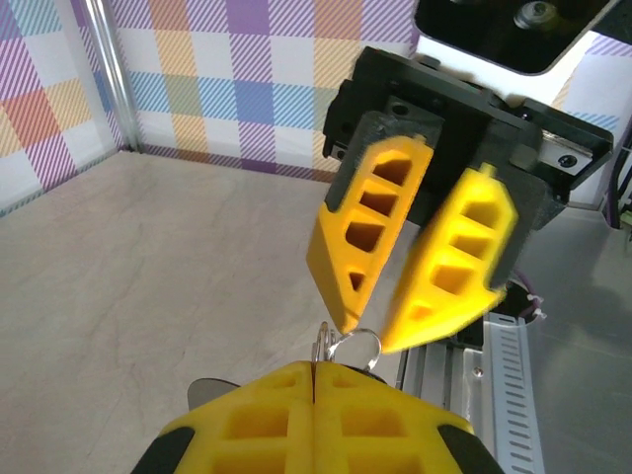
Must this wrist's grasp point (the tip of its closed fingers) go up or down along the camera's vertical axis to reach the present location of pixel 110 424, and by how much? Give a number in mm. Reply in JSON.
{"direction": "down", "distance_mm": 146}

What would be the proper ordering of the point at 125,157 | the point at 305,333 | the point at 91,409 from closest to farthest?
the point at 91,409, the point at 305,333, the point at 125,157

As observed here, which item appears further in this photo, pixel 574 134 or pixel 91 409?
pixel 91 409

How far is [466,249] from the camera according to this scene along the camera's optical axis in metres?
0.120

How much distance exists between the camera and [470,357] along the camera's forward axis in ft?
1.435

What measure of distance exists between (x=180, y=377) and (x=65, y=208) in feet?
1.518

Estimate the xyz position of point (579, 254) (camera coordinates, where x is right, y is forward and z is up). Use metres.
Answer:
(0.411, 0.587, -0.024)

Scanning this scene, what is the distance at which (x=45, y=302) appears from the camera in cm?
50.6

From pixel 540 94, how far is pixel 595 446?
37.8 centimetres

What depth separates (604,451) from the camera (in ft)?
1.160

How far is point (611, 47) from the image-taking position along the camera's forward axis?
572 mm

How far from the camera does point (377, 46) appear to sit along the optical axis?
68.2cm

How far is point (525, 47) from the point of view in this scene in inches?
4.38

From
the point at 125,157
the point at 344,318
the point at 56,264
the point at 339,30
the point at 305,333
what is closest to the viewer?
the point at 344,318

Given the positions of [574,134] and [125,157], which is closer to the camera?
[574,134]

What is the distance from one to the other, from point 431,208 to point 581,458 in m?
0.341

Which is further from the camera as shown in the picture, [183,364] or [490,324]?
[490,324]

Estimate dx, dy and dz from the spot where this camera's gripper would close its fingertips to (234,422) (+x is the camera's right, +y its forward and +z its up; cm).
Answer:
(-1.4, -2.3, 0.2)

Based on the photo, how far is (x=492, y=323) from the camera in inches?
18.87

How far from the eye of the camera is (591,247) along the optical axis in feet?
1.972

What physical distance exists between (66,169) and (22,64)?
20.7 cm

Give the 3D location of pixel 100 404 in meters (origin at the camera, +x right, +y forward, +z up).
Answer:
(-0.214, 0.391, -0.169)

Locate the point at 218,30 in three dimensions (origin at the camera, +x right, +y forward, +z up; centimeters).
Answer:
(-18.1, 76.0, 41.1)

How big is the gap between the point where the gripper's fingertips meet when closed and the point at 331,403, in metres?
0.023

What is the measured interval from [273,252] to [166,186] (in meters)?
0.315

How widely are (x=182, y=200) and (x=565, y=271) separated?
0.641m

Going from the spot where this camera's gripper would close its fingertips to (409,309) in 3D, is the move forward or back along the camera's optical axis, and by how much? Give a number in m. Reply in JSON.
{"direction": "forward", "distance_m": 0.019}
